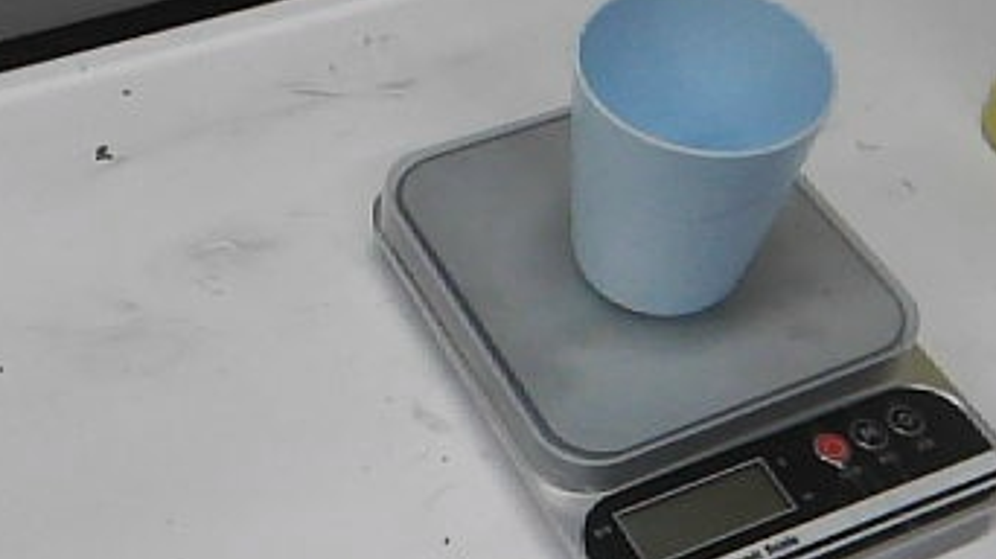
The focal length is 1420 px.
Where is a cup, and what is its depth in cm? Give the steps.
Pixel: (700, 80)
Edges: (575, 97), (786, 195)
Size in the image = √((786 − 575)² + (195 − 97)²) = 233 px
True size ≈ 6.9 cm
Distance from the camera = focal length × true size / size in the image = 1420 × 6.9 / 233 = 42.1 cm
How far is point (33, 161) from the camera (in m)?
0.544
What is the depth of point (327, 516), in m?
0.453
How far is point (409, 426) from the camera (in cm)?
47.7
